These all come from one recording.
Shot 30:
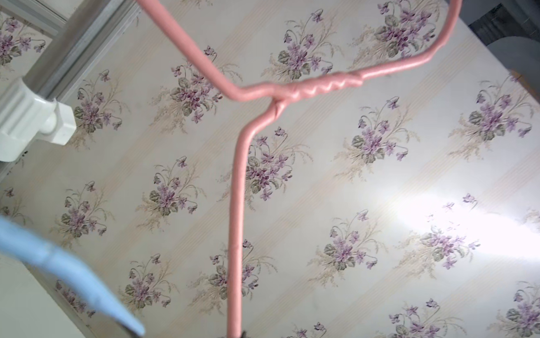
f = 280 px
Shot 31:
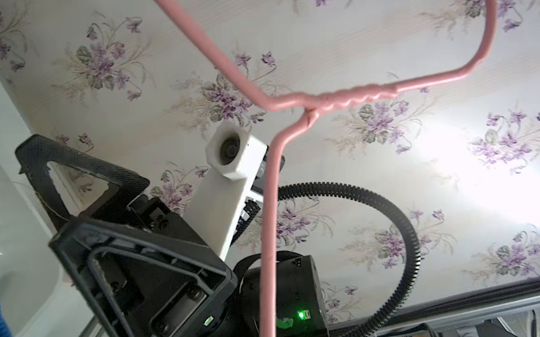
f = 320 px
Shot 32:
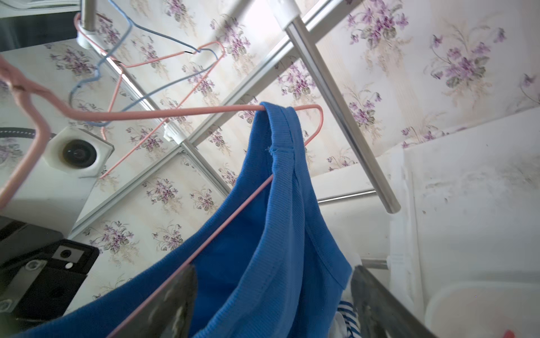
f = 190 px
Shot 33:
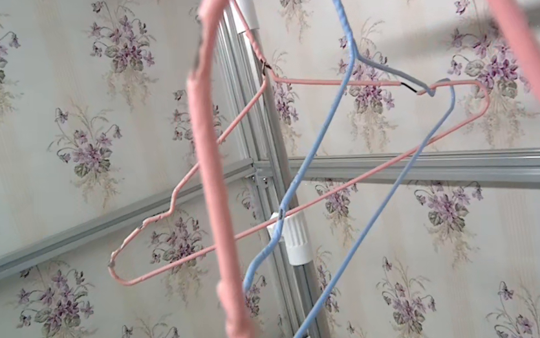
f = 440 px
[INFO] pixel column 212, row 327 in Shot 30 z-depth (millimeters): 588
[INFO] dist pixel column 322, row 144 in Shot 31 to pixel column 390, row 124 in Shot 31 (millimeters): 113
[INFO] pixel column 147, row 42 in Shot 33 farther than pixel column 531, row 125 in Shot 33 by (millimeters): 323
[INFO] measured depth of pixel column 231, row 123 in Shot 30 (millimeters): 583
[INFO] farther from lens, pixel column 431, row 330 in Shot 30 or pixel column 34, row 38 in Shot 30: pixel column 431, row 330 in Shot 30
